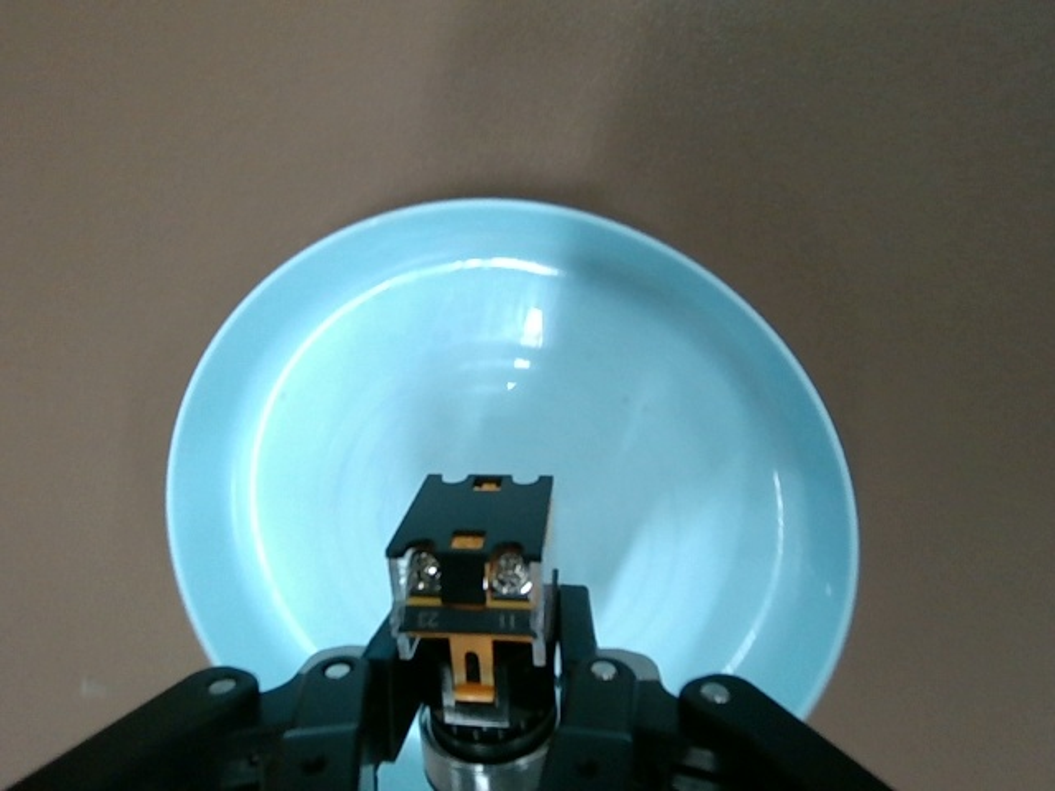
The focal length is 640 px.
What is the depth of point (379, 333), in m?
0.17
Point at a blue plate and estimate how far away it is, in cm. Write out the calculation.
Location: (455, 338)
Opposite edges: (175, 432), (845, 467)
Size in pixels = √((845 − 175)² + (467 − 432)²) = 671 px
Physical size ≈ 17.6 cm
Depth = focal length × physical size ÷ size in pixels = 640 × 17.6 ÷ 671 = 16.8 cm
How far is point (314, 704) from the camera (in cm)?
10.8
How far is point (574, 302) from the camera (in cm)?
16.1
